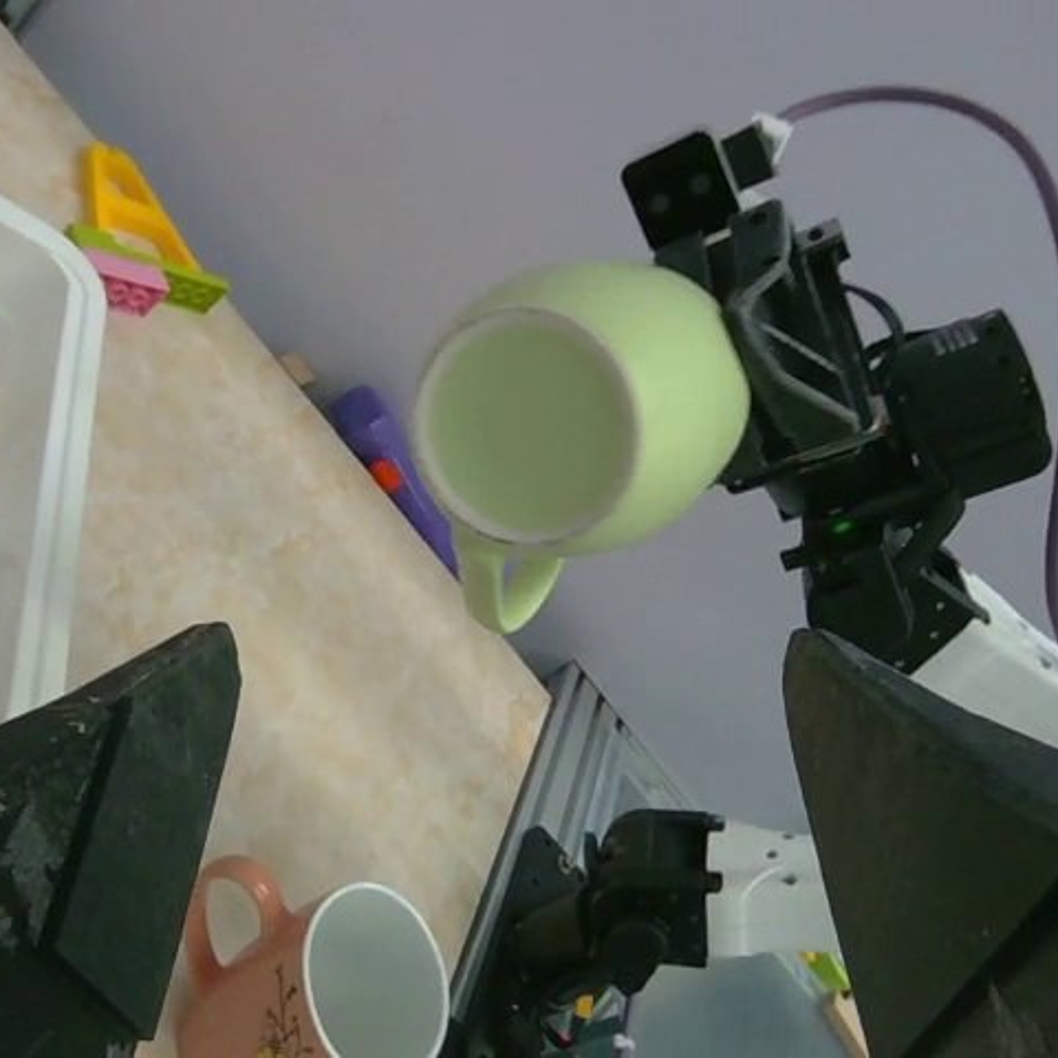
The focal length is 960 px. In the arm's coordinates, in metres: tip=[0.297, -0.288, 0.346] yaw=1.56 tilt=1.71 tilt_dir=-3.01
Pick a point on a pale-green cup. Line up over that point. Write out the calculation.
Pale-green cup: pixel (580, 397)
Where the gripper would land: left of the picture
Offset right in the picture ~ 0.012 m
Offset up in the picture ~ 0.079 m
Picture right, in the arm's axes = (cos(yaw), sin(yaw)) = (cos(1.56), sin(1.56)) = (0.011, 1.000)
Picture up, in the arm's axes = (-sin(yaw), cos(yaw)) = (-1.000, 0.011)
Move = offset right * picture right + offset up * picture up = 0.012 * (0.011, 1.000) + 0.079 * (-1.000, 0.011) = (-0.079, 0.013) m
Goal = tip + move = (0.297, -0.288) + (-0.079, 0.013) = (0.218, -0.275) m
Distance to move = sqrt((-0.079)**2 + 0.013**2) = 0.080 m
Lined up already (within 0.02 m)? 0.080 >= 0.02, so no
